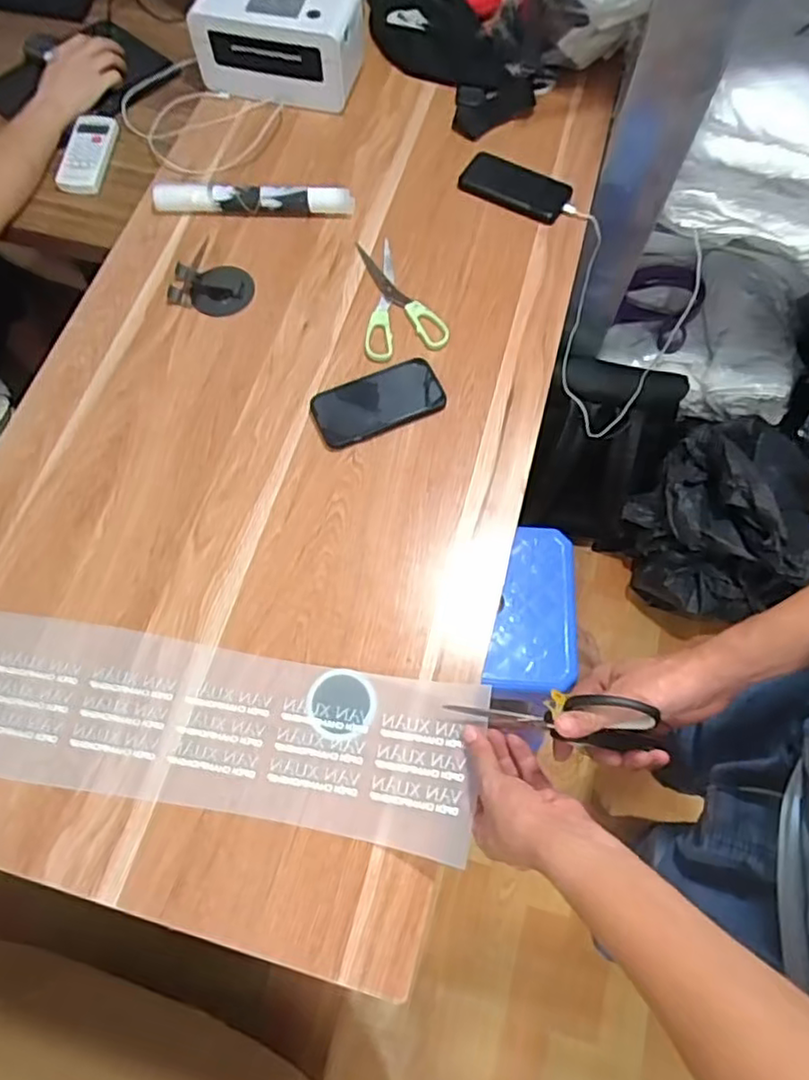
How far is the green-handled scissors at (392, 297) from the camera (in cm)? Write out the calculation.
Edges: (386, 240), (386, 362)
True size across the line of sight ≈ 15.5 cm
Size in the image = 362 − 240 = 122 px
Focal length ≈ 630 px
Depth = focal length × true size / size in the image = 630 × 15.5 / 122 = 80.0 cm
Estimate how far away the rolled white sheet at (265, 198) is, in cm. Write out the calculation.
Edges: (152, 198), (354, 203)
True size across the line of sight ≈ 27.0 cm
Size in the image = √((354 − 152)² + (203 − 198)²) = 202 px
Depth = focal length × true size / size in the image = 630 × 27.0 / 202 = 84.2 cm
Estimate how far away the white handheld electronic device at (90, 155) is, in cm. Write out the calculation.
Edges: (100, 115), (74, 194)
True size across the line of sight ≈ 11.9 cm
Size in the image = √((100 − 74)² + (194 − 115)²) = 83 px
Depth = focal length × true size / size in the image = 630 × 11.9 / 83 = 90.3 cm
